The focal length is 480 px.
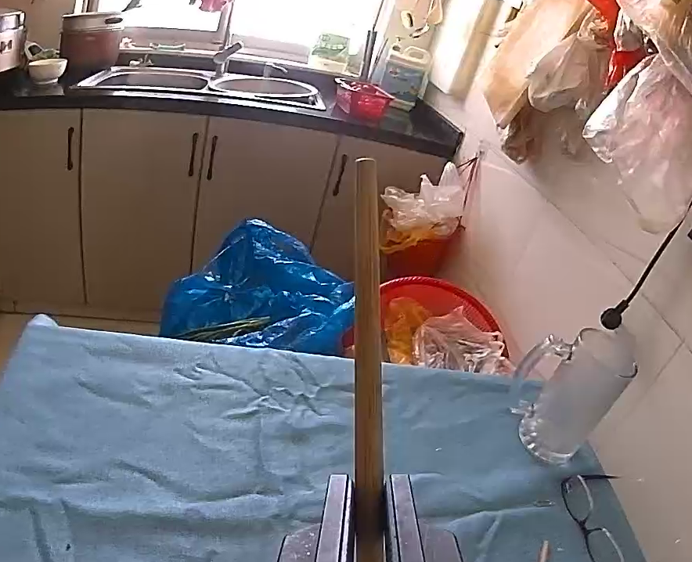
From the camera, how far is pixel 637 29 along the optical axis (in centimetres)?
53.9

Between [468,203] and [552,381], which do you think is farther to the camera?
[468,203]

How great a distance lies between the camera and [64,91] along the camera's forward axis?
113.3 cm

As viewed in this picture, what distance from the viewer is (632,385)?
0.634 meters

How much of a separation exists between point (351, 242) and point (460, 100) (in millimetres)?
562

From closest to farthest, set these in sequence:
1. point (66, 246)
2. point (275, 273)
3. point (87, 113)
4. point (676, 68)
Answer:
point (676, 68)
point (275, 273)
point (87, 113)
point (66, 246)

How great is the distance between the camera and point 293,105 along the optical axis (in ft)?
4.336

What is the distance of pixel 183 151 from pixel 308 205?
1.302ft

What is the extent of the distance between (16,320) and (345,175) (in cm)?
121.8

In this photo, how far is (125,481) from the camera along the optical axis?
35.4 cm

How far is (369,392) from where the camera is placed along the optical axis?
0.354 ft

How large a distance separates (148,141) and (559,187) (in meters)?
1.042

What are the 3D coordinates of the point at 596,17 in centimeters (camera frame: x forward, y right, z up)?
(64.0, 40.1, 46.2)

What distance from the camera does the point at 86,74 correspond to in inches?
51.60

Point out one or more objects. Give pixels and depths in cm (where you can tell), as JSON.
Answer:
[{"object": "glass mug", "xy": [570, 407]}, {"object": "blue bag", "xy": [248, 297], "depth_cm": 85.7}, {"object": "dark holder", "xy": [294, 538]}, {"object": "long wooden chopstick", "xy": [365, 329]}, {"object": "blue cloth", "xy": [138, 454], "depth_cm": 38.2}]

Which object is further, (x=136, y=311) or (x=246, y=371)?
(x=136, y=311)

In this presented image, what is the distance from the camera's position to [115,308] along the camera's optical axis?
1.495 metres

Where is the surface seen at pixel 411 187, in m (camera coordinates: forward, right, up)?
(1.423, 0.192, 0.284)
